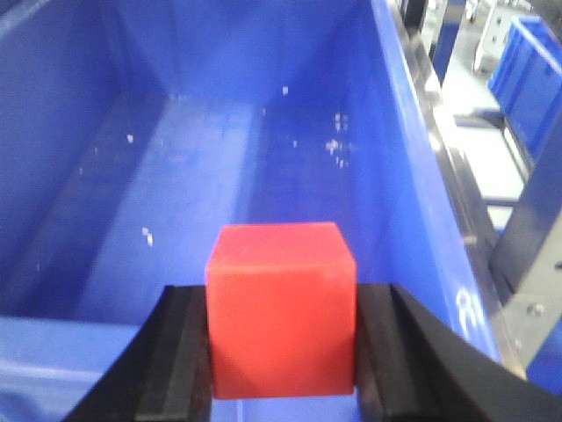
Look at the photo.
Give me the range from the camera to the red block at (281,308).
Around 9.9 centimetres
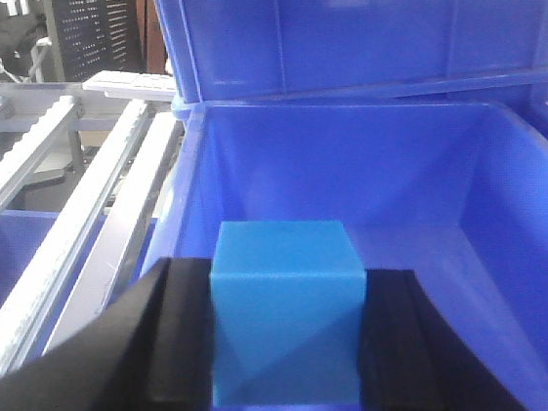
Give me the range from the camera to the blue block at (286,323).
Around 10.9 centimetres
